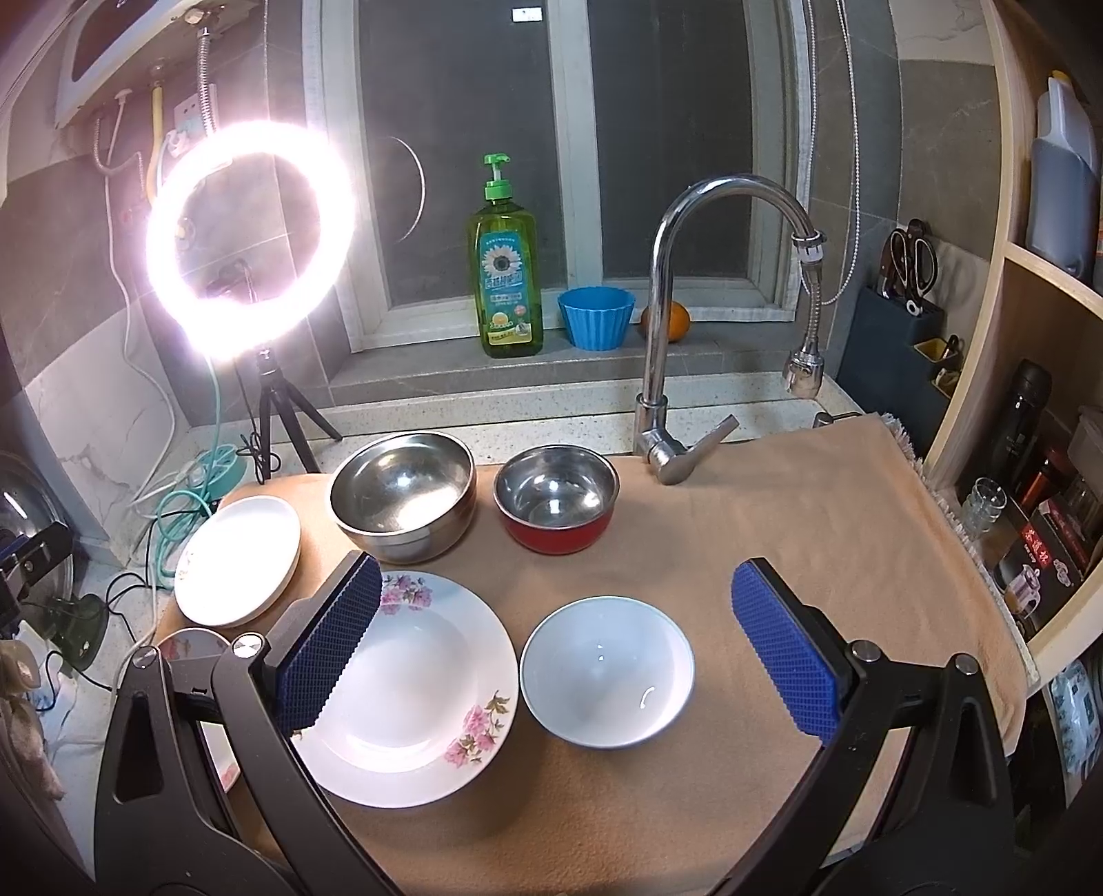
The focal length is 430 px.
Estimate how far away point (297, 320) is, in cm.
41.5
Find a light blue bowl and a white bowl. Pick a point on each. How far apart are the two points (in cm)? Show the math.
Light blue bowl: at (595, 312), depth ≈ 55.0 cm
White bowl: at (606, 670), depth ≈ 27.7 cm
Gap across the image ≈ 33.5 cm
Depth gap = 55.0 - 27.7 = 27.3 cm
Straight-line distance = sqrt(gap across the image^2 + depth gap^2) = sqrt(33.5^2 + 27.3^2) = 43.2 cm
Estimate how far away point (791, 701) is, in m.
0.068
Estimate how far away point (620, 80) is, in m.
0.451
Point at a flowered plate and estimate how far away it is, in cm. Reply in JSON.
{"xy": [419, 710], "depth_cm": 26.2}
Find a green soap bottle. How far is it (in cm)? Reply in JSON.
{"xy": [500, 231], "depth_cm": 48.1}
